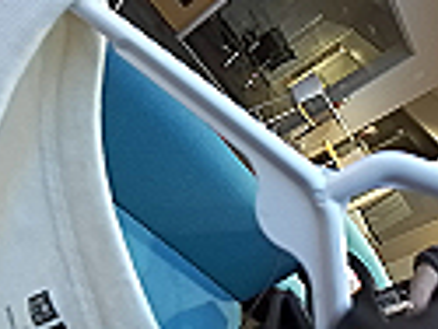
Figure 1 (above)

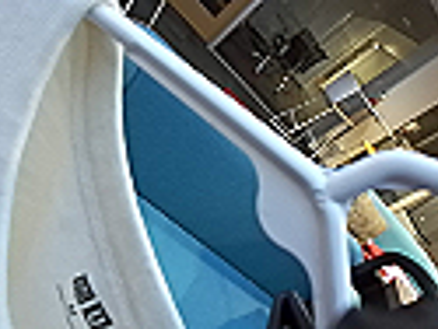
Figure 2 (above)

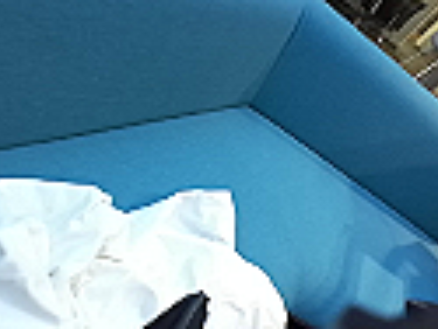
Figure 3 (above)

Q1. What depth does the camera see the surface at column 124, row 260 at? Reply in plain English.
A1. Maybe 0.44 metres.

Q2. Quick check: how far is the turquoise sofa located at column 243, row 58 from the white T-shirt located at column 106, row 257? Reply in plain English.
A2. The distance is about 0.54 metres.

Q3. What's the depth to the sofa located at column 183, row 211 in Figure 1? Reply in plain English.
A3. It's roughly 0.91 metres from the lens.

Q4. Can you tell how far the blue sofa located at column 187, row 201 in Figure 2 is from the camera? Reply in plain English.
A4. 0.88 metres from the camera.

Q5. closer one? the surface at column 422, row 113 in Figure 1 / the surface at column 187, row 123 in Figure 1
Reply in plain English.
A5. Should be the surface at column 187, row 123 in Figure 1.

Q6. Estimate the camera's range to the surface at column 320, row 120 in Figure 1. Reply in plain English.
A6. I'd estimate 3.42 metres.

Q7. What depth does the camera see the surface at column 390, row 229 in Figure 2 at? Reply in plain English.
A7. Looks like 1.74 metres.

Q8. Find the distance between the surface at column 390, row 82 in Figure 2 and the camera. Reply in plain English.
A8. 3.43 metres.

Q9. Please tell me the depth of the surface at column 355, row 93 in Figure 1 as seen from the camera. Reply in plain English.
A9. Roughly 3.60 metres from the viewpoint.

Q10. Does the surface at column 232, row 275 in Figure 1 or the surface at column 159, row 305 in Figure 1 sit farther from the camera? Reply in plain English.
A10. I think the surface at column 232, row 275 in Figure 1.

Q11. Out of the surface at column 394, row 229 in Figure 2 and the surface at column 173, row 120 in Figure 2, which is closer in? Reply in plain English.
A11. It looks like the surface at column 173, row 120 in Figure 2 is nearer.

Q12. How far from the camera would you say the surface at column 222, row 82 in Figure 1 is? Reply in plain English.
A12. The depth is 3.73 metres.

